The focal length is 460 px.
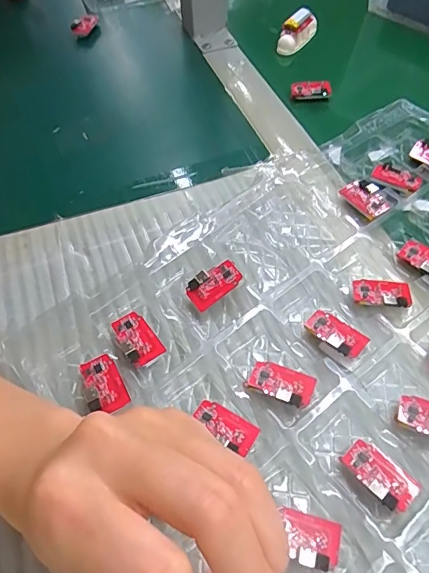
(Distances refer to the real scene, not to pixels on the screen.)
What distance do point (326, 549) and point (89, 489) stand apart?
0.137 metres

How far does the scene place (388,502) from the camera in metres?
0.220

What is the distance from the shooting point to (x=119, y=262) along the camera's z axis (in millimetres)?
323

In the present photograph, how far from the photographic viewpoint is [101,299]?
289 millimetres

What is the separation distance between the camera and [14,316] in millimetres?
296

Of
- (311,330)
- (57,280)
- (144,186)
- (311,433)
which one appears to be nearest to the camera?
(311,433)

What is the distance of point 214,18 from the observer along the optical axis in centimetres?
48.3

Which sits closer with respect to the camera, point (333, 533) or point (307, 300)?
point (333, 533)

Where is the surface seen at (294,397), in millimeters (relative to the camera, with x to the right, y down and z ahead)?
(44, 61, 251)

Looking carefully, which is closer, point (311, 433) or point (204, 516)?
point (204, 516)

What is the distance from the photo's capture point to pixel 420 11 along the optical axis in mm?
513

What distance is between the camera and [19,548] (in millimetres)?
227

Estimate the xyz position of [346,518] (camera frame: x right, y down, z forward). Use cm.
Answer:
(6.5, 11.4, 22.6)

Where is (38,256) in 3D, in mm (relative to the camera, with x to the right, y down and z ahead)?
(-126, -21, 329)

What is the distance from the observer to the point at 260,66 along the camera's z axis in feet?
2.249

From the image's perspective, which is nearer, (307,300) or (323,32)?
(307,300)

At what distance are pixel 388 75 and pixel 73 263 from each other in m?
0.574

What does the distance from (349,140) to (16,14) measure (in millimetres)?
484

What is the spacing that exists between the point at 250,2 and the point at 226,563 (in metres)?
0.665

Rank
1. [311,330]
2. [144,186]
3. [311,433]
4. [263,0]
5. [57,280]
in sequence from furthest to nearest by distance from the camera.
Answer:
[263,0] → [144,186] → [57,280] → [311,330] → [311,433]

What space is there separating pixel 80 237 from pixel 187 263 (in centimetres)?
8.7

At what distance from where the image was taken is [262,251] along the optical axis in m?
0.314

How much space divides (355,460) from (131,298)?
0.162 meters
